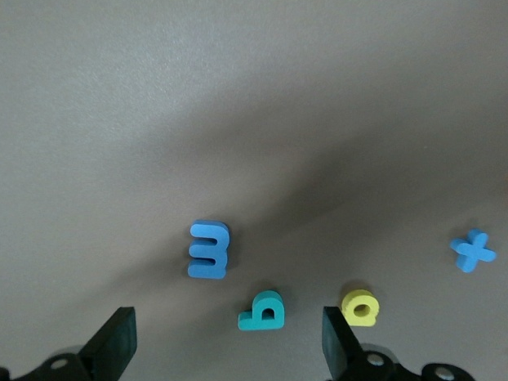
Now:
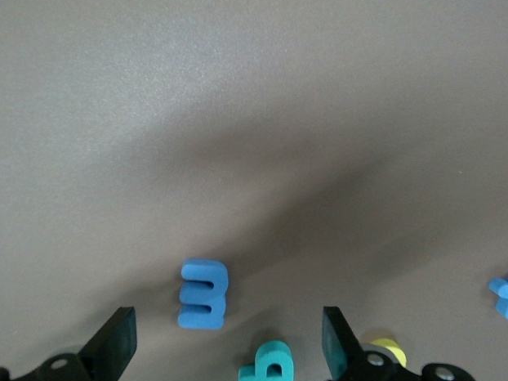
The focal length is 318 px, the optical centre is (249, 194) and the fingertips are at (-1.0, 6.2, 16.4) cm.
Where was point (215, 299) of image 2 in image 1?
[218, 254]
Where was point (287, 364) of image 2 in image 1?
[278, 309]
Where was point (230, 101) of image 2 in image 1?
[230, 87]
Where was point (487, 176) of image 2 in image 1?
[448, 150]
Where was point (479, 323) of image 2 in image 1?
[442, 277]
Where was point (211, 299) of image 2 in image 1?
[215, 254]
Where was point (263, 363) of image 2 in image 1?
[259, 308]
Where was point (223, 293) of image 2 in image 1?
[225, 249]
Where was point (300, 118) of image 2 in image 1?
[289, 101]
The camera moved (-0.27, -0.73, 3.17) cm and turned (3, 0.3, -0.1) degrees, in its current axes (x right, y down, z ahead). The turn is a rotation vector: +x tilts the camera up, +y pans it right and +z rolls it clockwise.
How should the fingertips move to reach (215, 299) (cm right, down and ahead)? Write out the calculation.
In image 1: (218, 254)
Lens distortion: small
Without the rotation = (218, 254) rotated by (-3, -0.3, 0.1) degrees = (216, 271)
Disparity in y = 271 - 299 = -28 px
Pixels from centre = 271 - 194 = 77 px
Depth = (focal length * move down - pixels from centre * move ahead) / disparity = (318 * (-0.73) - 77 * 3.17) / (-28) = (-232.14 - 244.09) / (-28) = -476.23 / (-28) = 17.0 cm
Right of the camera = (x - centre x) * depth / focal length = (215 - 249) * 17.0 / 318 = -1.8 cm
Down from the camera = (y - centre y) * depth / focal length = (299 - 194) * 17.0 / 318 = 5.6 cm
From the fingertips = (right, down, depth) - fingertips = (-1.8, 5.6, 17.0) - (-1.0, 6.2, 16.4) = (-0.8, -0.6, 0.6) cm
Would closing now pinch that exact spot? maybe
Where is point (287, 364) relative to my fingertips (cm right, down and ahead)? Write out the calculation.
In image 1: (278, 309)
Lens distortion: small
Without the rotation = (278, 309) rotated by (-3, -0.3, 0.1) degrees = (277, 328)
Disparity in y = 328 - 364 = -36 px
Pixels from centre = 328 - 194 = 134 px
Depth = (focal length * move down - pixels from centre * move ahead) / disparity = (318 * (-0.73) - 134 * 3.17) / (-36) = (-232.14 - 424.78) / (-36) = -656.92 / (-36) = 18.2 cm
Right of the camera = (x - centre x) * depth / focal length = (287 - 249) * 18.2 / 318 = 2.2 cm
Down from the camera = (y - centre y) * depth / focal length = (364 - 194) * 18.2 / 318 = 9.7 cm
From the fingertips = (right, down, depth) - fingertips = (2.2, 9.7, 18.2) - (-1.0, 6.2, 16.4) = (3.2, 3.5, 1.8) cm
Would closing now pinch that exact spot? no
